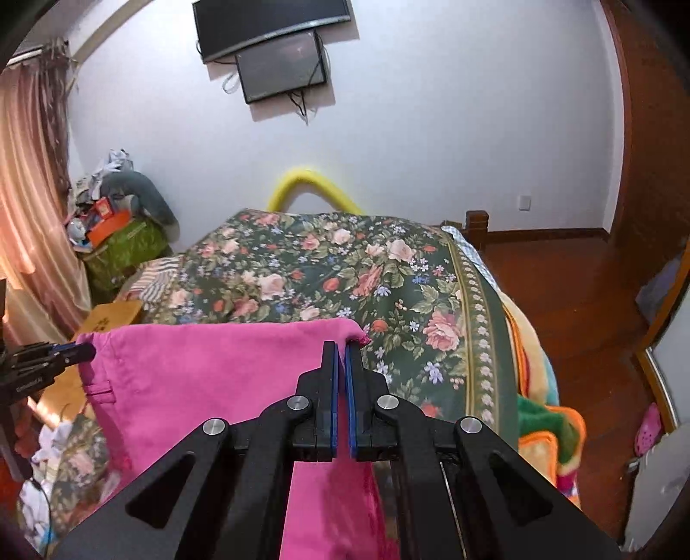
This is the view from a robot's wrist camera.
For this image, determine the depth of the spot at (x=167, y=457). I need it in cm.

The spot at (x=167, y=457) appears at a camera distance of 4.8 centimeters.

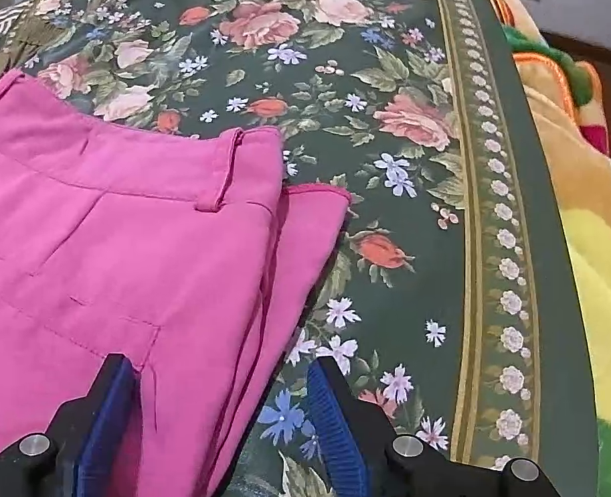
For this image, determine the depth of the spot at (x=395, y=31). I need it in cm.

The spot at (x=395, y=31) appears at a camera distance of 29.5 centimeters.

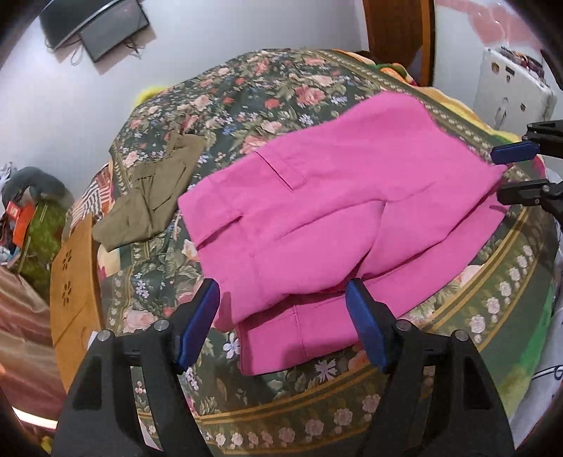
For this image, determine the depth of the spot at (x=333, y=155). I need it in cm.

The spot at (x=333, y=155) appears at a camera distance of 19.7 centimeters.

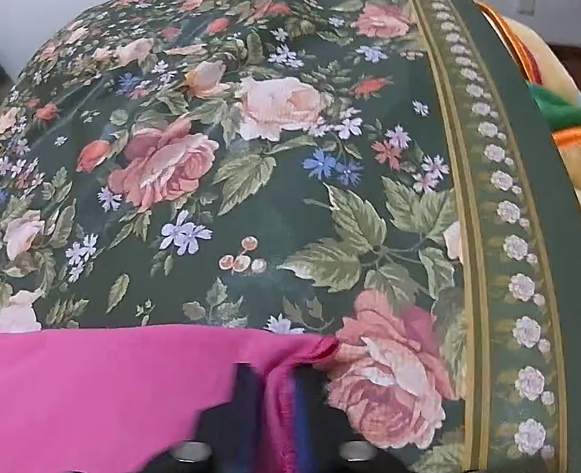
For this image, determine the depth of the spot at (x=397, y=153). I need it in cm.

The spot at (x=397, y=153) appears at a camera distance of 17.9 centimeters.

